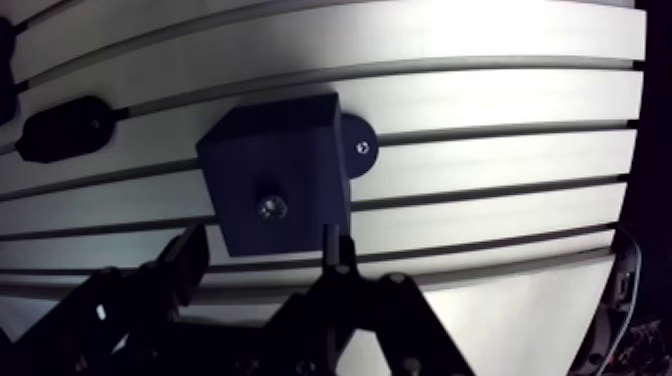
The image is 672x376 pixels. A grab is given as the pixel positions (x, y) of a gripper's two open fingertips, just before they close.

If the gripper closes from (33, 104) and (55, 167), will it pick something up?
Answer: Yes

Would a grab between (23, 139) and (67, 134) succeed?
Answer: No

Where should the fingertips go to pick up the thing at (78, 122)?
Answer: [[41, 92], [84, 169]]

